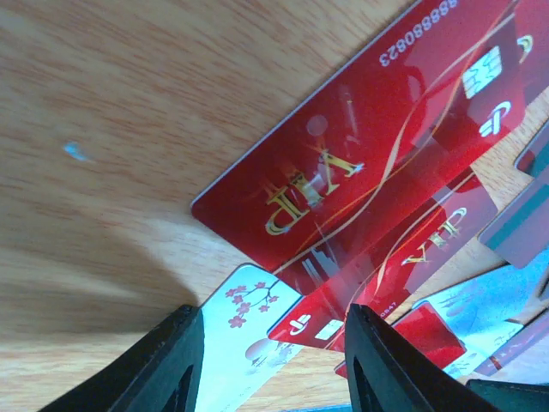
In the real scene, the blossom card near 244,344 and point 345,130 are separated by 79 millimetres, point to point.
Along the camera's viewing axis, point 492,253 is 146 millimetres out.
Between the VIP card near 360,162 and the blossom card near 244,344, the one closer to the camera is the VIP card.
